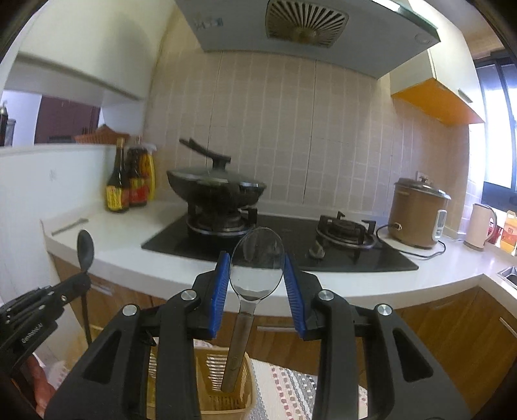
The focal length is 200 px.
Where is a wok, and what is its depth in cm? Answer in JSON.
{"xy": [214, 188], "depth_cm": 45.7}
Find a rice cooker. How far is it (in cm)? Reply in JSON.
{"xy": [419, 207], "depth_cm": 55.8}
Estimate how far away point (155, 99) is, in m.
0.776
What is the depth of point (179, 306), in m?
0.068
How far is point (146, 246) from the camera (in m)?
0.405
